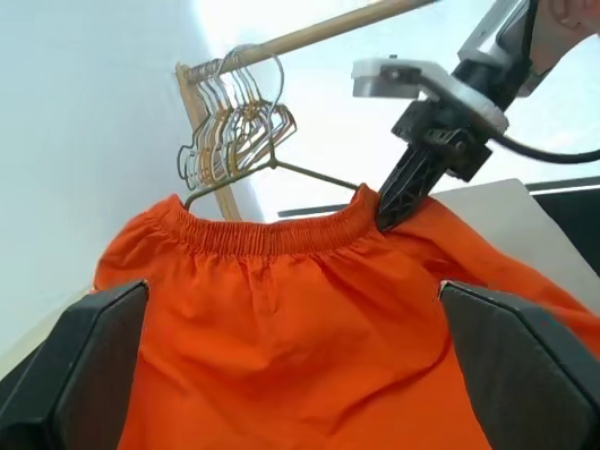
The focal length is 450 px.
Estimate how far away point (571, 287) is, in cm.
42.7
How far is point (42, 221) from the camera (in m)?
0.752
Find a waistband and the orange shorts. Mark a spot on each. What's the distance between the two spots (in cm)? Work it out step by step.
Waistband: pixel (334, 231), depth ≈ 31.9 cm
Orange shorts: pixel (299, 391), depth ≈ 29.6 cm
Difference in the image plane ≈ 11.2 cm
Depth difference = 31.9 - 29.6 = 2.3 cm
Total distance = √(difference in the image plane² + depth difference²) = √(11.2² + 2.3²) = 11.4 cm
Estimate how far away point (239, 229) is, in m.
0.313
